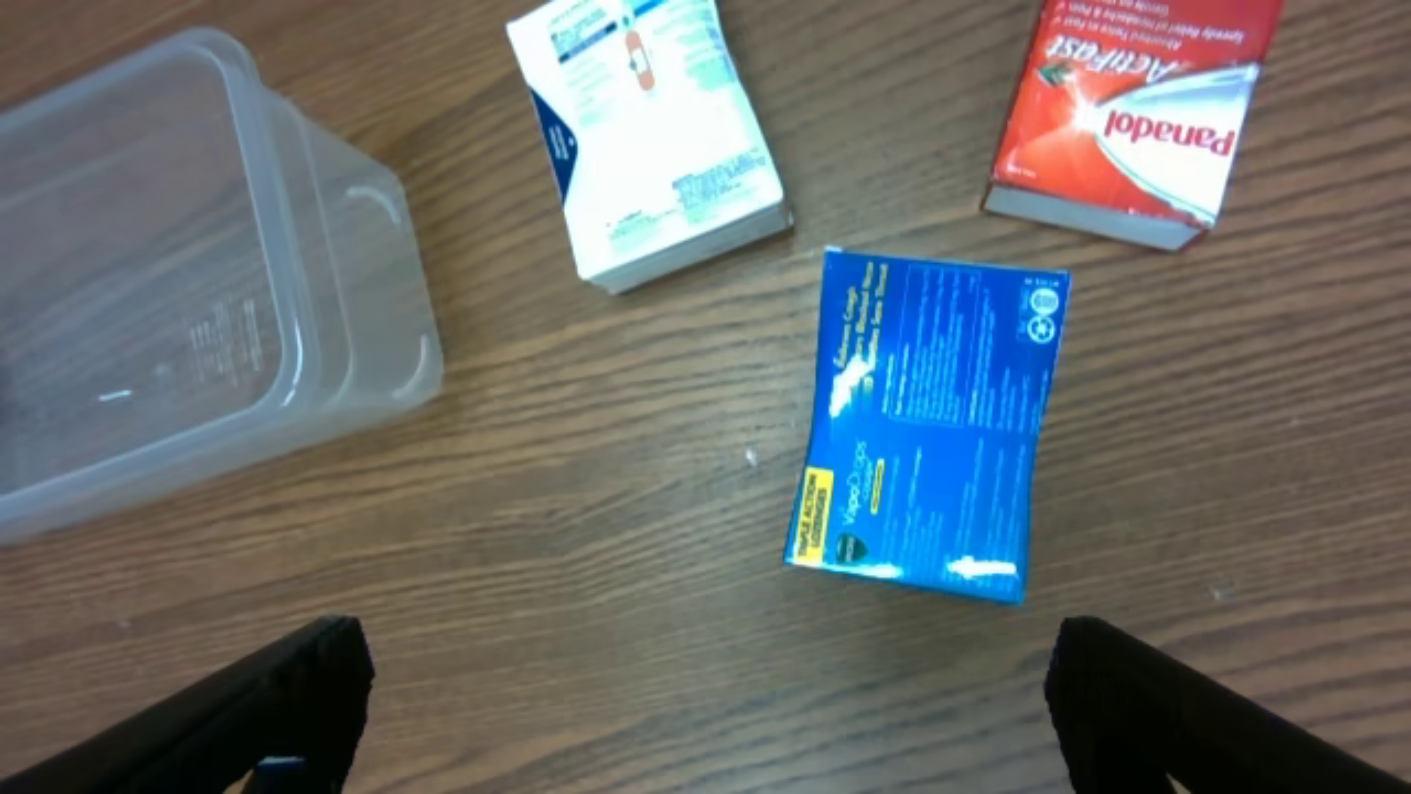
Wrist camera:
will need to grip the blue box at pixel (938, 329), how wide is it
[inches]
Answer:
2.8 in
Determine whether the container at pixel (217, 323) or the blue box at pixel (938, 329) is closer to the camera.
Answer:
the blue box
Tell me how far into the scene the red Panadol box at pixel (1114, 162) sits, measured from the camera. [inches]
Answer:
9.1 in
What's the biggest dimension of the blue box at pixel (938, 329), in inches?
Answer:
4.3 in
